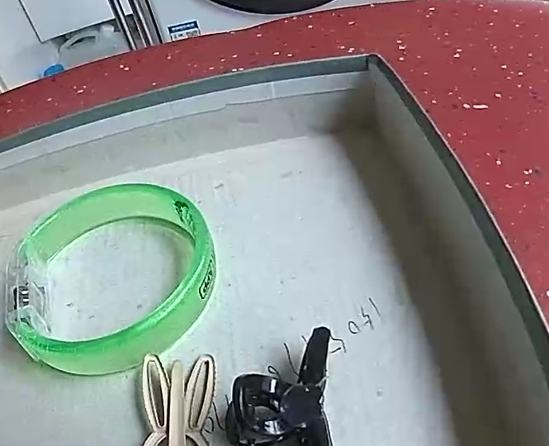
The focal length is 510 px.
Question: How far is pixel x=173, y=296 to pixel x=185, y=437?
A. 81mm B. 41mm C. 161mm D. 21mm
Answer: B. 41mm

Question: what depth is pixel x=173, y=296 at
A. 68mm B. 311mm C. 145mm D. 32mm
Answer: C. 145mm

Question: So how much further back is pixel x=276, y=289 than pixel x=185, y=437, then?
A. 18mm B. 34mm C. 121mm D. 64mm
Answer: B. 34mm

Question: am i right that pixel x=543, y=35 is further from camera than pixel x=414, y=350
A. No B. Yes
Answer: B. Yes

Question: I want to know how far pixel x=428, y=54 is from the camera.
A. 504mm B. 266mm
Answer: B. 266mm

